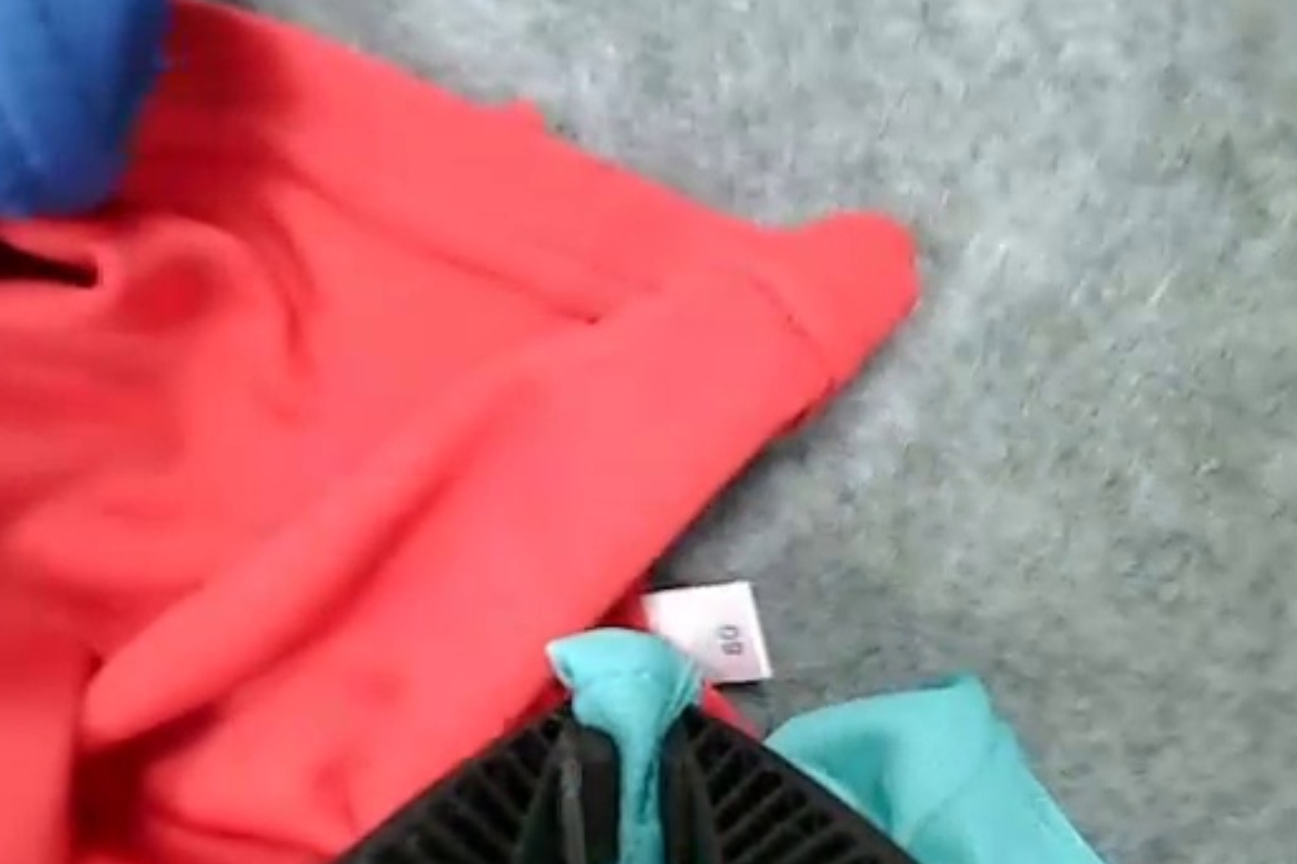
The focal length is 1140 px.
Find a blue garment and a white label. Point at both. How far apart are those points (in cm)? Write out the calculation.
Blue garment: pixel (16, 54), depth ≈ 10.7 cm
White label: pixel (708, 630), depth ≈ 16.4 cm
Difference across the image ≈ 8.9 cm
Depth difference = 16.4 - 10.7 = 5.7 cm
Distance = √(difference across the image² + depth difference²) = √(8.9² + 5.7²) = 10.6 cm
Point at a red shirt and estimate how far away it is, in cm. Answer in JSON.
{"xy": [278, 459], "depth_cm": 14.9}
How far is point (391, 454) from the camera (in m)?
0.139
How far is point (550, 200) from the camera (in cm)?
14.6
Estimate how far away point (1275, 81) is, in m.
0.150
